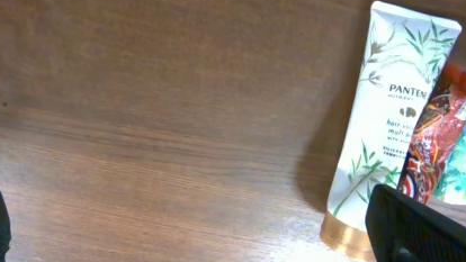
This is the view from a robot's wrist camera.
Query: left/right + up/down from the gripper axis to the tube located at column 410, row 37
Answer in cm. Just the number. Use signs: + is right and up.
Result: (+17.9, -2.8)
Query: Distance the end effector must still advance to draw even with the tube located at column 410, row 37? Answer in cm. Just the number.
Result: 21.1
